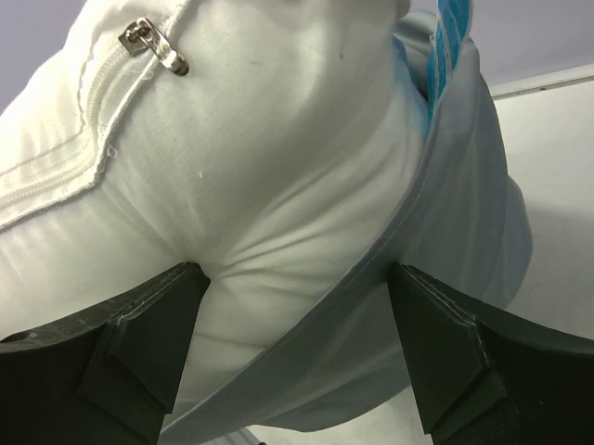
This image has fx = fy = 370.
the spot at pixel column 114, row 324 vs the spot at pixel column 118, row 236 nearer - The spot at pixel column 114, row 324.
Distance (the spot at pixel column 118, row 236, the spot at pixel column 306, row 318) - 0.074 metres.
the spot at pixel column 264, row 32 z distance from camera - 0.115 metres.
